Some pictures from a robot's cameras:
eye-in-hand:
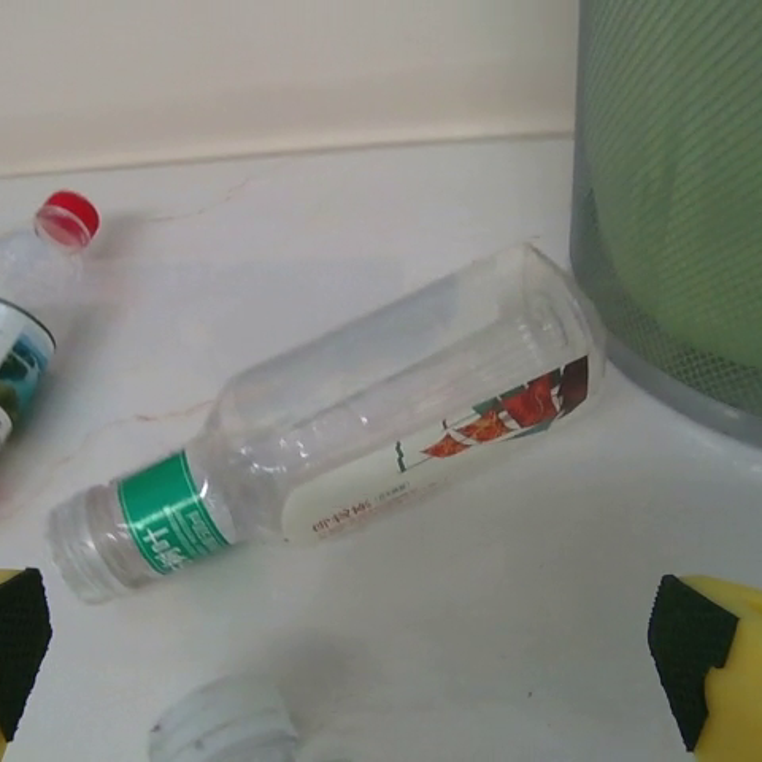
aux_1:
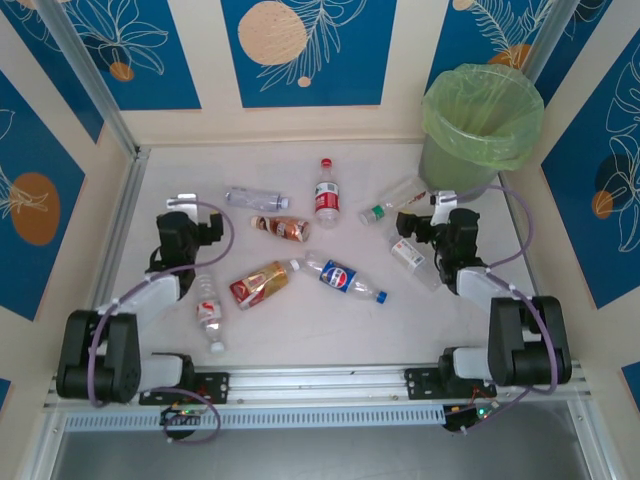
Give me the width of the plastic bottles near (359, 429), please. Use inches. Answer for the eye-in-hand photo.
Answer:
2.6
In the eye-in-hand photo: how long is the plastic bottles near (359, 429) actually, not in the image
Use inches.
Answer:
8.0
